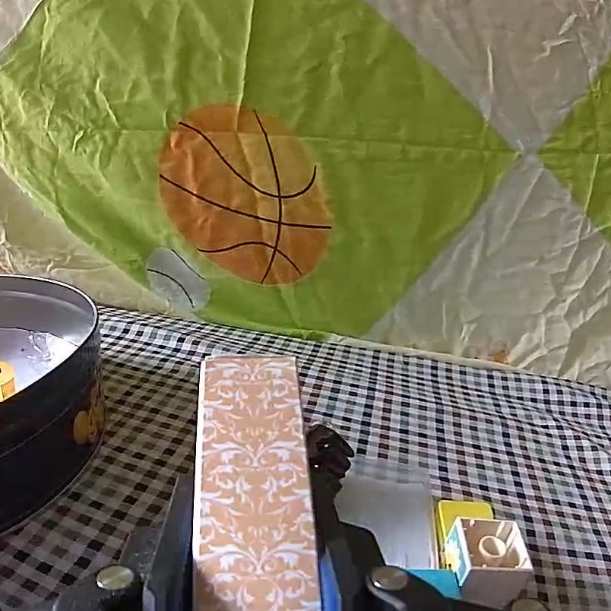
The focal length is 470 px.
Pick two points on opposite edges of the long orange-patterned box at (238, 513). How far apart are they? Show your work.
Real span: about 2.4 cm
Endpoints: (194, 513), (312, 513)
Span in the image = 312 - 194 = 118 px
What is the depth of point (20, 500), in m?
0.201
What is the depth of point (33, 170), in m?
0.412
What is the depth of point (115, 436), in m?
0.286
